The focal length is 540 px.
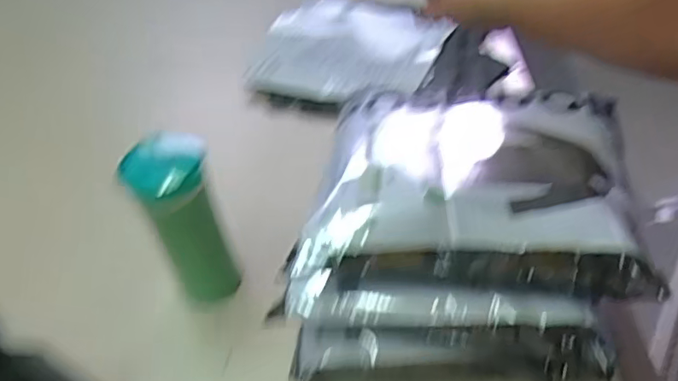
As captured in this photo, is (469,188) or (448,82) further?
(448,82)

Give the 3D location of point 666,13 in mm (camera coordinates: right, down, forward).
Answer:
(247, -133, 410)

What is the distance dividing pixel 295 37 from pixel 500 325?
652mm

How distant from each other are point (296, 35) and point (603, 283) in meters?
0.68

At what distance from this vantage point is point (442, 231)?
41.3 cm

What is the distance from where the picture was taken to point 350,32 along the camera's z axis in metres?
0.97

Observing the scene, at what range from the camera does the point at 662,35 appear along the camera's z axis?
0.41 meters

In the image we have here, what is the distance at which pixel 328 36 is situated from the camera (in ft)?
3.09

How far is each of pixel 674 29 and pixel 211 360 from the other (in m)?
0.50

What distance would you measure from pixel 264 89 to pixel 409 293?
19.55 inches

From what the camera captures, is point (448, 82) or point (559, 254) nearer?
point (559, 254)

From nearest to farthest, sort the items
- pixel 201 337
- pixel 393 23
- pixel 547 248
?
pixel 547 248 < pixel 201 337 < pixel 393 23

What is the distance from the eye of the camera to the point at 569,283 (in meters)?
0.40

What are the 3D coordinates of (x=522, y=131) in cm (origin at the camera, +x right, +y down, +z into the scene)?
(16.1, -5.1, 47.8)

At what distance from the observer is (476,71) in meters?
0.90

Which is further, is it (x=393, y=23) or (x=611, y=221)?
(x=393, y=23)

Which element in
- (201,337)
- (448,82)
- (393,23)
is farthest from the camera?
(393,23)

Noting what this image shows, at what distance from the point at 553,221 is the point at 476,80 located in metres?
0.53

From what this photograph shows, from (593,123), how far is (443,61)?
17.13 inches

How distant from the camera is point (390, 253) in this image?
0.42 meters

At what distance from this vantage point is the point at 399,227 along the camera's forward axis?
41.9 centimetres

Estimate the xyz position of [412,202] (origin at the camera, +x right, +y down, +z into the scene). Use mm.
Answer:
(57, 9, 426)

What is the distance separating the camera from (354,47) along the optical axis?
0.98m
